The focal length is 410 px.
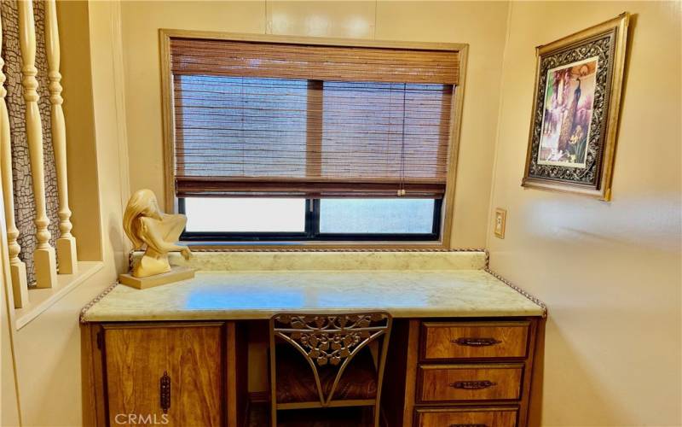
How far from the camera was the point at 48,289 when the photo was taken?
4.33 feet

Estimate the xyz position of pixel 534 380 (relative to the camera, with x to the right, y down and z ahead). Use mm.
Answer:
(799, 687, 1680)

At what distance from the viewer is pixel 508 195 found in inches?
74.9

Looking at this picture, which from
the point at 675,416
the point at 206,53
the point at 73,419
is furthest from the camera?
the point at 206,53

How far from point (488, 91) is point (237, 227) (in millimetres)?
1417

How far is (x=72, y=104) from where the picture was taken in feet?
4.96

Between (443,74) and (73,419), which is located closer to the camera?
(73,419)

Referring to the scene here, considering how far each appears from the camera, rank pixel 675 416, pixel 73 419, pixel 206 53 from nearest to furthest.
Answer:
1. pixel 675 416
2. pixel 73 419
3. pixel 206 53

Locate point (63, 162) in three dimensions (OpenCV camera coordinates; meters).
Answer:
(-0.99, -0.18, 1.46)

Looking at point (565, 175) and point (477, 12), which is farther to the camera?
point (477, 12)

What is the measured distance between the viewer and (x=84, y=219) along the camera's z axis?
158 centimetres

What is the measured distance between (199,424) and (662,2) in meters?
2.06

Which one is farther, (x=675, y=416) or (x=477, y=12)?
(x=477, y=12)

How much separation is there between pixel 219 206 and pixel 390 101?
99cm

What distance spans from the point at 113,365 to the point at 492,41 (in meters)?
2.14

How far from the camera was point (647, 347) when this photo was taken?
1.15m

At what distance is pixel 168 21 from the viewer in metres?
1.81

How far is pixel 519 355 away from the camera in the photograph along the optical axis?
5.44ft

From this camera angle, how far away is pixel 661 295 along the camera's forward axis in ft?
3.63

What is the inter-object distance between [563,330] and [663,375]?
43 centimetres

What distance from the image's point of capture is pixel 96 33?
1.55 metres

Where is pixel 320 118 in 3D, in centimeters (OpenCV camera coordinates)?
(-10, -46, 196)

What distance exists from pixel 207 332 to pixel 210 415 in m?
0.34
